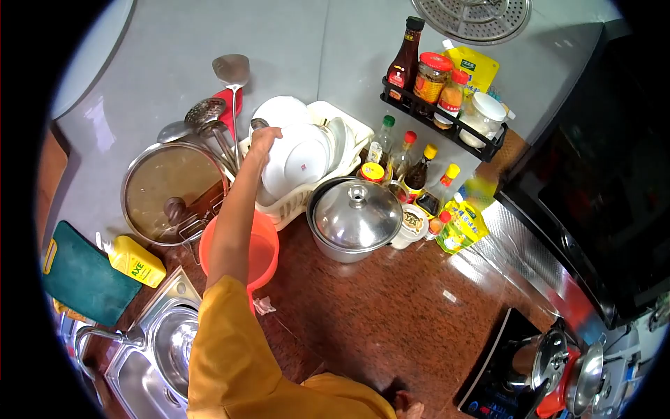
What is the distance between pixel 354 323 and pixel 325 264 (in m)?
0.181

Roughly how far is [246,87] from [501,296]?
1.049m

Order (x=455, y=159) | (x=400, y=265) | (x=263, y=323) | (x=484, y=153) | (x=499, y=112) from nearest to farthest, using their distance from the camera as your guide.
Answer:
(x=499, y=112)
(x=484, y=153)
(x=263, y=323)
(x=455, y=159)
(x=400, y=265)

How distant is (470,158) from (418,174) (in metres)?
0.159

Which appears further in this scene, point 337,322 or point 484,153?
point 337,322

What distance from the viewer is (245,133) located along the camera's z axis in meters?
0.532

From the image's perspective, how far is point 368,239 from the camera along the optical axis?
49.8 cm

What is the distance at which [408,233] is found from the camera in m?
0.550

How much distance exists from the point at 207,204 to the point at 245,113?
27.9cm

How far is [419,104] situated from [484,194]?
0.372 m

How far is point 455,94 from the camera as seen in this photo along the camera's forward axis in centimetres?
33.1

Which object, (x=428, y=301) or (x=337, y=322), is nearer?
(x=337, y=322)

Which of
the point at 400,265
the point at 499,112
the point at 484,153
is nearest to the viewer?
the point at 499,112

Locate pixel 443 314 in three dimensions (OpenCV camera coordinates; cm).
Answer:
(24.1, 30.5, 55.3)

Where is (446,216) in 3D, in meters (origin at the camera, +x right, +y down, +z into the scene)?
(0.237, 0.014, 0.574)

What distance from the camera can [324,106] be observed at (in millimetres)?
707

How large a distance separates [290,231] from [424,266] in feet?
1.374

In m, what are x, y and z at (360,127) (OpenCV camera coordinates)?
(-0.005, -0.285, 0.686)

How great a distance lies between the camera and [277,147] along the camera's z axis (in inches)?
18.07

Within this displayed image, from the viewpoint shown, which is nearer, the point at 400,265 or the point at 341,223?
the point at 341,223

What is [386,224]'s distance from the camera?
19.13 inches

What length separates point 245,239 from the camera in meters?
0.292

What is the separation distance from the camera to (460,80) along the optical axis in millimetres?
298
